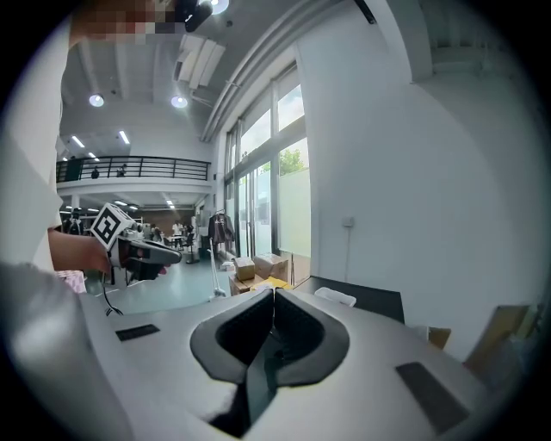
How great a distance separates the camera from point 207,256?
163.13 inches

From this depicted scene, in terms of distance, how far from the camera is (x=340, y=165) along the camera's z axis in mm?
1071

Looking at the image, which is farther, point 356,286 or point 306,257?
point 306,257

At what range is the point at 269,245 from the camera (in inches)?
98.71

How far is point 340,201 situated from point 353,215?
17.7 cm

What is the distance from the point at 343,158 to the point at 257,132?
2690 mm

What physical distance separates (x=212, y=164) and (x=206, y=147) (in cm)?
94.6

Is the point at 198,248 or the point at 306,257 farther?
the point at 198,248

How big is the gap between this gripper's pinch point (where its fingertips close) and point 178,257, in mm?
230

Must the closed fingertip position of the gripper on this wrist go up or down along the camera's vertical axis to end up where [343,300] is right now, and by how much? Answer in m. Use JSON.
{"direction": "down", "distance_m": 0.262}

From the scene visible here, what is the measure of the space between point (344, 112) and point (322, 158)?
0.526 metres

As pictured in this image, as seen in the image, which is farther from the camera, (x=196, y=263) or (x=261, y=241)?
(x=196, y=263)

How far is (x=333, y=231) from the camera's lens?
1156 millimetres

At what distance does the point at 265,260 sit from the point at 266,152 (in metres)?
2.083

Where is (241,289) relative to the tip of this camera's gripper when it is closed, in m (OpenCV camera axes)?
(-0.377, 0.727, 1.298)

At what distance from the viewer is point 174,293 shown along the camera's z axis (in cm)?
185.8

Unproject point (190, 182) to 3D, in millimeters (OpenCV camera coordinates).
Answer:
(-3334, -1636, 4553)

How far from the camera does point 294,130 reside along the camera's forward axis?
1.875m

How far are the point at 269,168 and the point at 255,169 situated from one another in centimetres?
60.8

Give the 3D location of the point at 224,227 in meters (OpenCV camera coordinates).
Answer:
(-1.384, 0.129, 3.465)

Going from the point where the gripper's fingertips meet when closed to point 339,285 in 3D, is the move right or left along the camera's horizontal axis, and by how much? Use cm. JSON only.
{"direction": "right", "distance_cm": 43.0}

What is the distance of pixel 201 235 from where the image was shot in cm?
436.0

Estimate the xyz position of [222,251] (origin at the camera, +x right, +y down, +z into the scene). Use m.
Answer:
(-1.734, 0.964, 4.141)

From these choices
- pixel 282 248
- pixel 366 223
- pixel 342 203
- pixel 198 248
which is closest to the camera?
pixel 366 223

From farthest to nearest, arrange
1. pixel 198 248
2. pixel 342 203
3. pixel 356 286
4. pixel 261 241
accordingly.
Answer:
pixel 198 248 → pixel 261 241 → pixel 342 203 → pixel 356 286

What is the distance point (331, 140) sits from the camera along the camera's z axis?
1104 millimetres

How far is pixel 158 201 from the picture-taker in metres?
5.112
